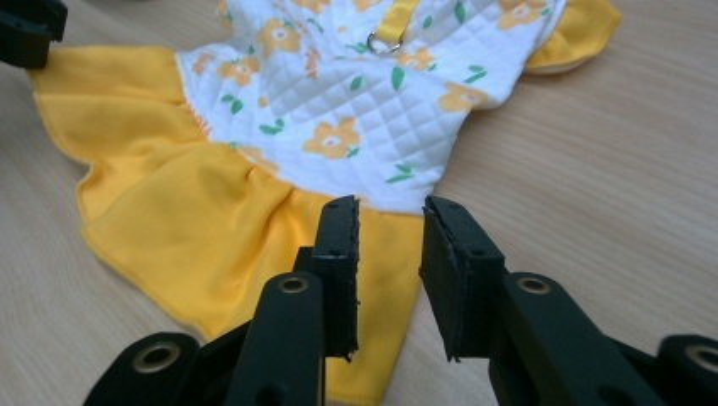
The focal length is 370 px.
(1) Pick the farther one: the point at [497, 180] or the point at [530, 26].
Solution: the point at [530, 26]
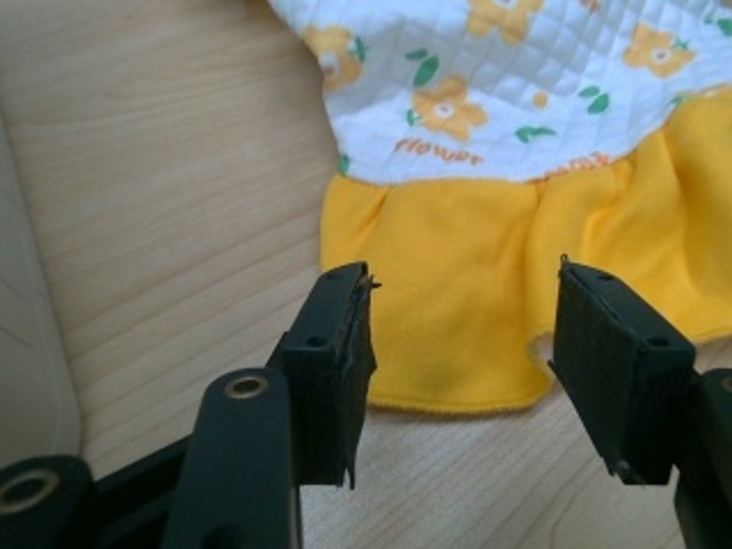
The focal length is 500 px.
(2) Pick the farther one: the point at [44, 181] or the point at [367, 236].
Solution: the point at [44, 181]
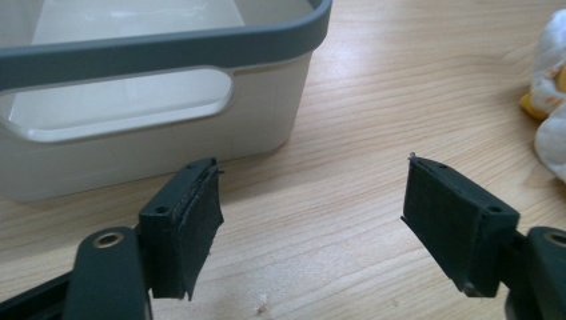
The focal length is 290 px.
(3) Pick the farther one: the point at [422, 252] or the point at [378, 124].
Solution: the point at [378, 124]
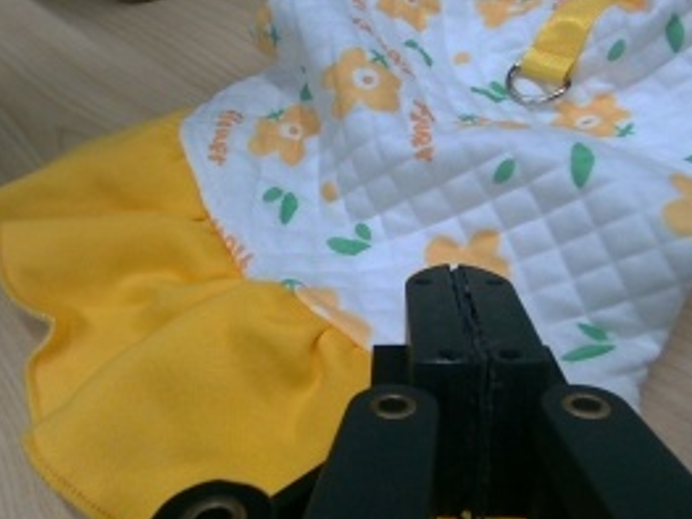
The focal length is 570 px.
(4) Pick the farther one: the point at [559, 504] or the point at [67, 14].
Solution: the point at [67, 14]
